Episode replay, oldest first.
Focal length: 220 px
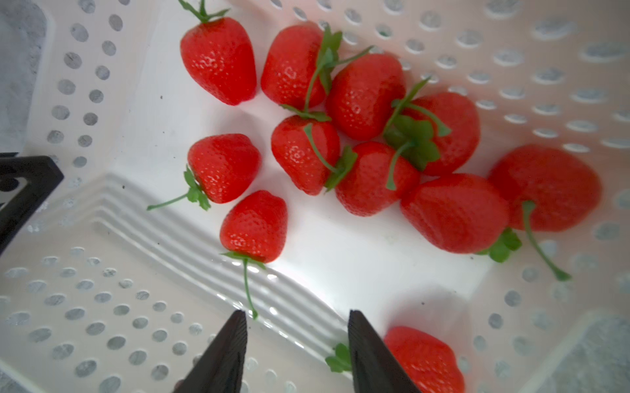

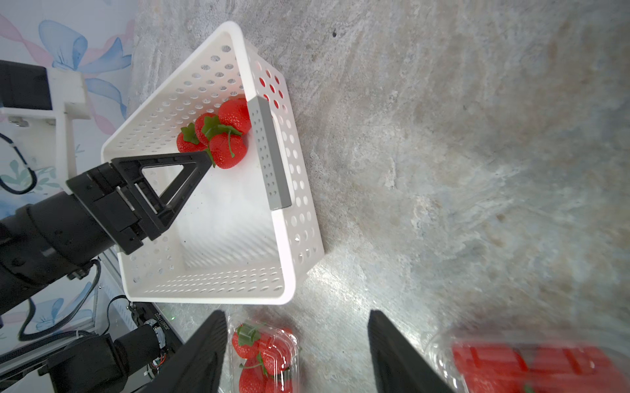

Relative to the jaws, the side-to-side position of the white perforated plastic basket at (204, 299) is 0.093 m to the left.
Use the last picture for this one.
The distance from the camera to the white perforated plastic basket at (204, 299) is 0.210 m.
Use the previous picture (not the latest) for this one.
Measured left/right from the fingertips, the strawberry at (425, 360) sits 0.079 m to the right.
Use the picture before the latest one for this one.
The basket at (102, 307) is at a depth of 0.154 m.
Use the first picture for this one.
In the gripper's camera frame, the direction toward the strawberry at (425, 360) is down.
